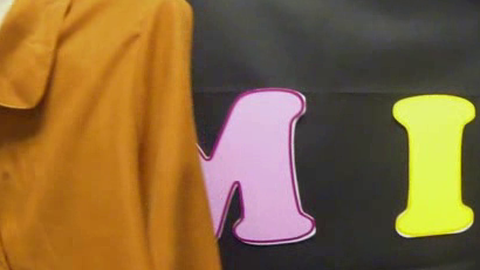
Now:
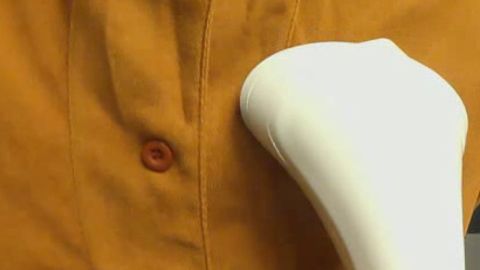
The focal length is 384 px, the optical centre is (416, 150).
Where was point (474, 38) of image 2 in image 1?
[101, 154]
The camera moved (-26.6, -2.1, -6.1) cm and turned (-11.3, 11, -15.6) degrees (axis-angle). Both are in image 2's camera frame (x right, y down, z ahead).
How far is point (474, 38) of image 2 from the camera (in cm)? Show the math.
Same point in image 1: (101, 154)
Lens distortion: too large to triangulate
Estimated depth ≈ 20.0 cm
